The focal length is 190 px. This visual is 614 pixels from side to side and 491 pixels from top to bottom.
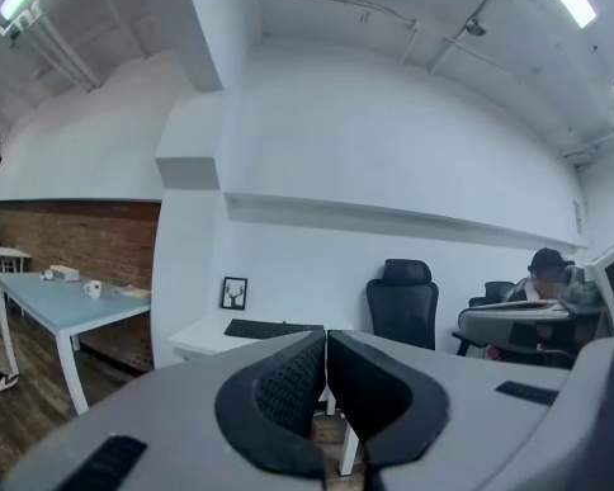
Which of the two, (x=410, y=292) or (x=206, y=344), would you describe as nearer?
(x=206, y=344)

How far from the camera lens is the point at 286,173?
3.564 ft

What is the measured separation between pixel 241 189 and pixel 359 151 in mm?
773

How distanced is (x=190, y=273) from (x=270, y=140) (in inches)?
36.23

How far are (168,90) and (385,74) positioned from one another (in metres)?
1.834

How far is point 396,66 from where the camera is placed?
3.958 feet

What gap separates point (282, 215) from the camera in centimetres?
123.0

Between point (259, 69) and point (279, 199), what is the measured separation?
3.571 ft

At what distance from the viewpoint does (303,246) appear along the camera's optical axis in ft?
4.008

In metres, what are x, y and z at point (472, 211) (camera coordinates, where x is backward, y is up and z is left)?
(-1.134, 0.250, -1.246)

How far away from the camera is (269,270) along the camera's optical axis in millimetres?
1201

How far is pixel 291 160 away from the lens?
109.3cm

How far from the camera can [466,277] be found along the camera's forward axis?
124.9 cm

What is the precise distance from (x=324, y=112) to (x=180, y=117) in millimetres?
914

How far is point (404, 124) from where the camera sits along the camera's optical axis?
1.156 meters

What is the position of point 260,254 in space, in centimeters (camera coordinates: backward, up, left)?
(-120.6, -5.7, 29.4)

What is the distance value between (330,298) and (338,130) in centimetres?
110.9

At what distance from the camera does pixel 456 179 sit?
3.756 feet

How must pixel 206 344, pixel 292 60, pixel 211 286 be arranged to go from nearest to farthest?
pixel 206 344 < pixel 211 286 < pixel 292 60

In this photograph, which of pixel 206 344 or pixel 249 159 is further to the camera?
pixel 249 159

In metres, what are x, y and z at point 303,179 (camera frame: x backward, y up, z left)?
(-1.088, 0.389, 0.022)

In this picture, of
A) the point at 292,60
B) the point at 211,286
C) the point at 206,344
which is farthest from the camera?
the point at 292,60
